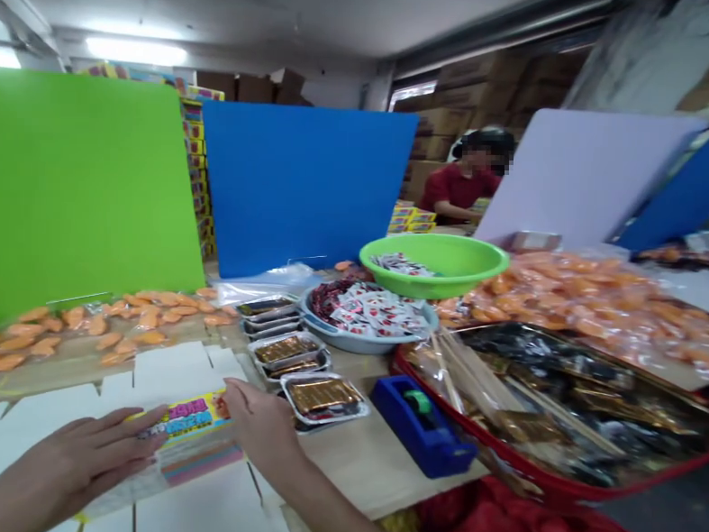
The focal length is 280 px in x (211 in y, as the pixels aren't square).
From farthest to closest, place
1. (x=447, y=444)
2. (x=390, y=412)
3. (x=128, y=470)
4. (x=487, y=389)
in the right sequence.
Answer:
(x=487, y=389) → (x=390, y=412) → (x=447, y=444) → (x=128, y=470)

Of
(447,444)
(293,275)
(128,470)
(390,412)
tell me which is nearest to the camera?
(128,470)

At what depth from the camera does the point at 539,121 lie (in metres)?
0.980

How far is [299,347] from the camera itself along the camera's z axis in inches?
19.59

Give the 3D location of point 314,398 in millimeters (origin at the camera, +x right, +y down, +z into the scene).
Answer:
(-58, 267, 413)

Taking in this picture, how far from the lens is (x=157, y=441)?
0.204 m

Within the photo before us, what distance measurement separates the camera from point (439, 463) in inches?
15.13

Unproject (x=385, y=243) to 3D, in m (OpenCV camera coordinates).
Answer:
(0.073, -0.079, 0.868)

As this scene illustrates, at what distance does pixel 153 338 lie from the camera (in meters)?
0.498

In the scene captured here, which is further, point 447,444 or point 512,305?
point 512,305

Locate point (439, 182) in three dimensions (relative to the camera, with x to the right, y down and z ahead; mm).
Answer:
(461, -651, 1999)

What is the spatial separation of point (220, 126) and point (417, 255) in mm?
681

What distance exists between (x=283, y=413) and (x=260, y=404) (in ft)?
0.085

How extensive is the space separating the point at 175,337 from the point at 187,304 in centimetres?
13.5

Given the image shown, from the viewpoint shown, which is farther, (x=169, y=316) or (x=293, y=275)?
(x=293, y=275)

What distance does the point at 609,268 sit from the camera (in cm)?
97.7

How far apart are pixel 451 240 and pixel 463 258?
0.073 m

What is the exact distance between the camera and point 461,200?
7.591 feet

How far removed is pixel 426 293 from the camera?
73.7 centimetres

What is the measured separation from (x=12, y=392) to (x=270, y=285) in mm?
673

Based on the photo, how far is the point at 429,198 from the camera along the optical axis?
2192 millimetres

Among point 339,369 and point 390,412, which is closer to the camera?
point 390,412

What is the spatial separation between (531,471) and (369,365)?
27.1cm
